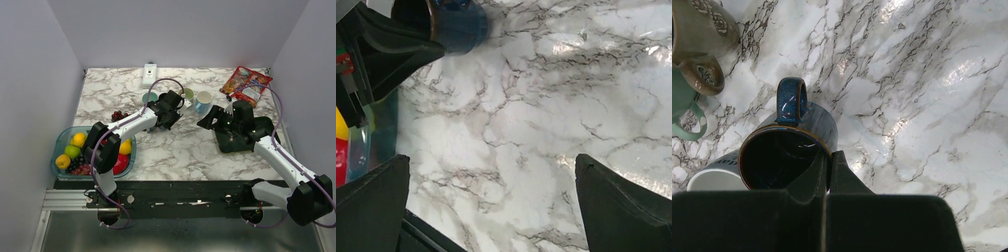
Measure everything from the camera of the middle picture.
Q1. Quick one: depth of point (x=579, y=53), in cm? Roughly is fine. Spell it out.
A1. Twenty-nine centimetres

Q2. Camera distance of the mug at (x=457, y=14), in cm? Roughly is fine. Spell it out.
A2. Twenty-nine centimetres

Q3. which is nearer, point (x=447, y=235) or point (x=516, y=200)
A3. Point (x=516, y=200)

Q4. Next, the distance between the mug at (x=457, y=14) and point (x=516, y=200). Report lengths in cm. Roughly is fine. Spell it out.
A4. Twenty centimetres

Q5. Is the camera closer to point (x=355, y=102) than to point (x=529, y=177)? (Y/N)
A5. Y

